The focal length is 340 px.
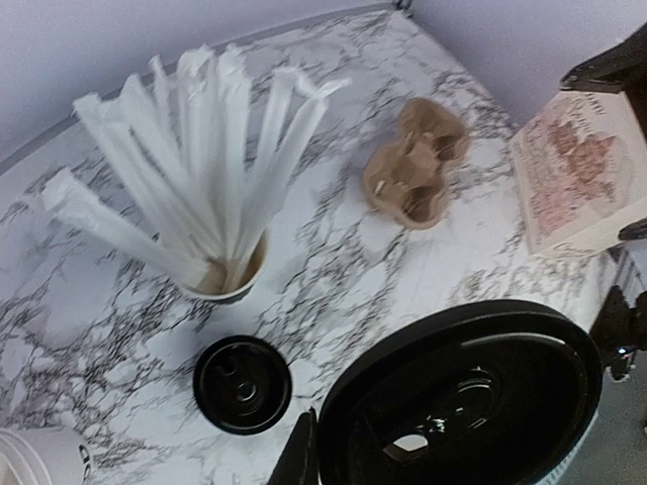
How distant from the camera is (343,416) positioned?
83 mm

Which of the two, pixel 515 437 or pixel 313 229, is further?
pixel 313 229

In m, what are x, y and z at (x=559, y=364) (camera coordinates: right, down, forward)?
(0.065, 0.032, 0.078)

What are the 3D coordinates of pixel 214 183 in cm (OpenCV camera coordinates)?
(-7.8, -4.5, 22.1)

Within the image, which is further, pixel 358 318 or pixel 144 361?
pixel 358 318

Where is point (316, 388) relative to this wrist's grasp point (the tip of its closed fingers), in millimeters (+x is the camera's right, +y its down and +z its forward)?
(-14, 90, 238)

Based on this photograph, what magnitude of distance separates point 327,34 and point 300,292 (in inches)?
17.50

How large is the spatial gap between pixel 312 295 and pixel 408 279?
116mm

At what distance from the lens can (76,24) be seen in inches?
10.78

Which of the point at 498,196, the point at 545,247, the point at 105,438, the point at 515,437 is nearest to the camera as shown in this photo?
the point at 515,437

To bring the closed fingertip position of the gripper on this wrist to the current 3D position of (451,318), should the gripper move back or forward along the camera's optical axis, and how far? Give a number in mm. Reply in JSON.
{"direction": "back", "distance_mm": 18}

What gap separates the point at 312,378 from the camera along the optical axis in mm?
334

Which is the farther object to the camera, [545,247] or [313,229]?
[545,247]

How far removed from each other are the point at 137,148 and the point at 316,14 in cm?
53.3

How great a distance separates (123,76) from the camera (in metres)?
0.39

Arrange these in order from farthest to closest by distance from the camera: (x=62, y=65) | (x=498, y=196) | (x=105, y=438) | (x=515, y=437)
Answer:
(x=498, y=196) > (x=62, y=65) > (x=105, y=438) > (x=515, y=437)

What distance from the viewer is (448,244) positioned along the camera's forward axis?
42.2cm

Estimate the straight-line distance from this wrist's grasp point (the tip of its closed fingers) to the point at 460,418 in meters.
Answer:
0.04

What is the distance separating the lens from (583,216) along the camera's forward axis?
0.35 m

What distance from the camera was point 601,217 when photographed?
328 millimetres

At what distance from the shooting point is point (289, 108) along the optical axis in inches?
7.74

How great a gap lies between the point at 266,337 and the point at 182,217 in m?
0.16

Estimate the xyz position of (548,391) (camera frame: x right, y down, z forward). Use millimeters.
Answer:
(68, 44, 86)

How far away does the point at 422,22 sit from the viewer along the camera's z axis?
2.103 ft

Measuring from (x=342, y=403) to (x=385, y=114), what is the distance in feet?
1.52

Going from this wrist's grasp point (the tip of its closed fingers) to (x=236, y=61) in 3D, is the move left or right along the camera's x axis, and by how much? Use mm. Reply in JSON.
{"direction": "left", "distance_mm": 50}

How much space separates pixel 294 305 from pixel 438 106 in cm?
33.9
